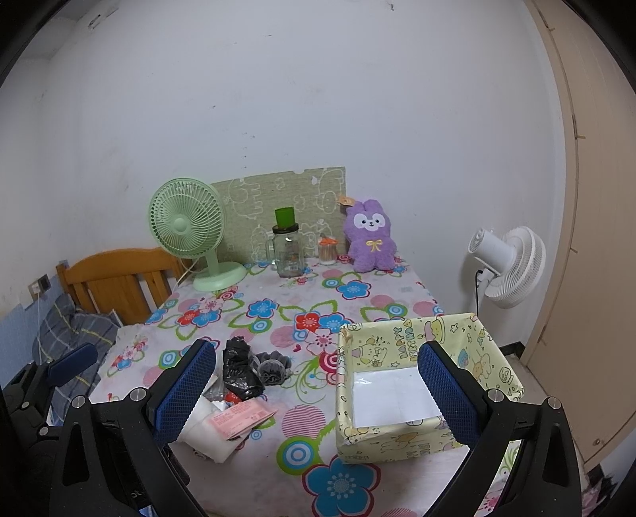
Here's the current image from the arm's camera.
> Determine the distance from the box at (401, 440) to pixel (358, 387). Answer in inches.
Just about 5.5 inches.
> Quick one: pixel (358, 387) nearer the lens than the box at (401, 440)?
no
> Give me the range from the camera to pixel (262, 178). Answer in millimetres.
Close to 702 millimetres.
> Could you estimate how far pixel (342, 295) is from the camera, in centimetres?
Pixel (342, 295) sits about 56.3 centimetres away.
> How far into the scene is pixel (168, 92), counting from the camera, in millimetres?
It's roughly 543 millimetres from the lens.
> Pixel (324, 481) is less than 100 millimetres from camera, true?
no
